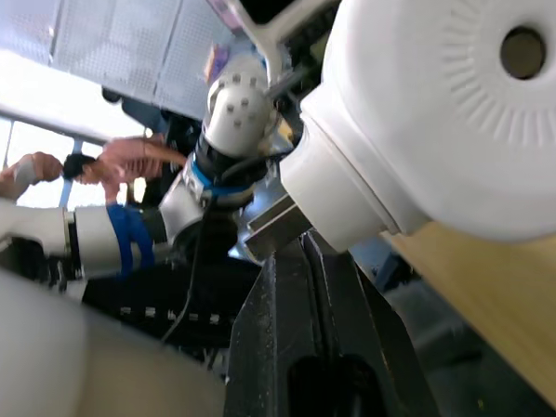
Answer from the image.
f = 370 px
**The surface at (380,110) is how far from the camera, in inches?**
That's 2.4 in.

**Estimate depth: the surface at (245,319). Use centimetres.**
It's 6.8 cm away.

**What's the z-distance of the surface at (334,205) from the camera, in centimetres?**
7.2 cm or so.

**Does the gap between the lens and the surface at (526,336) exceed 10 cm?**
Yes

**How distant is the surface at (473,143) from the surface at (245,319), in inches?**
They're about 2.0 in apart.

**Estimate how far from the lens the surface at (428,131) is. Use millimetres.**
Roughly 61 mm from the viewpoint.

